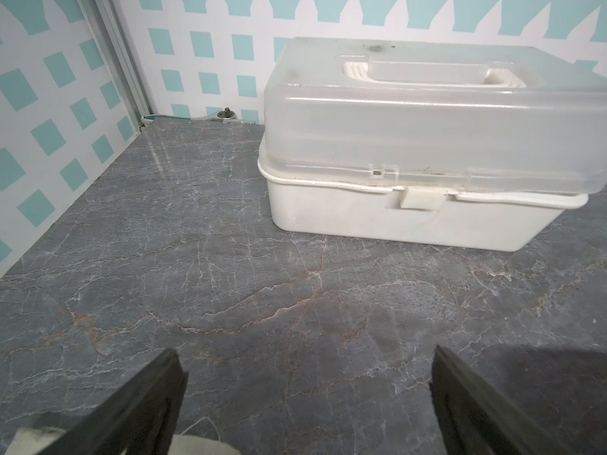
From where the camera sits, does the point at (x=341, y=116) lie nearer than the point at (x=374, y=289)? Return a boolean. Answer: True
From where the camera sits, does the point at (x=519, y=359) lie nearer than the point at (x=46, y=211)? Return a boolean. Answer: True
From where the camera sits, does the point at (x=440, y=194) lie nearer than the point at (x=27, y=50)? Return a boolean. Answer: True
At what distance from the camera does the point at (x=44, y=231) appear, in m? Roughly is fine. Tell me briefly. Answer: Somewhere near 0.27 m.
